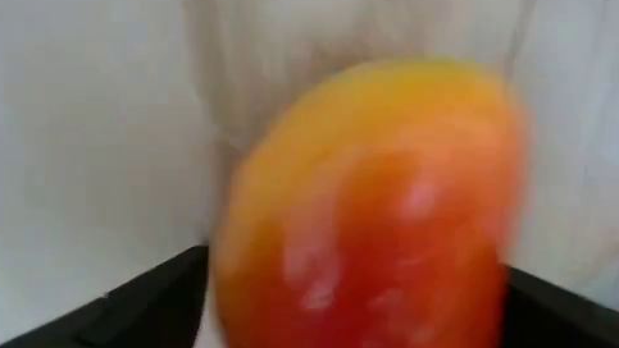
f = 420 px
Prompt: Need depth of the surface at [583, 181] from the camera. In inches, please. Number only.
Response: 5.2

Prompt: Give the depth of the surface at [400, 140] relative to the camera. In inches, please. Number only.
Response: 2.8

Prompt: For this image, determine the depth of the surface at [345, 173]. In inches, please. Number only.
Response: 2.8

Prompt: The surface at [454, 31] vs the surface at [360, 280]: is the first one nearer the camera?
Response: No

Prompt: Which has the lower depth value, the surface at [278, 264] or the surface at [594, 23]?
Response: surface at [278, 264]

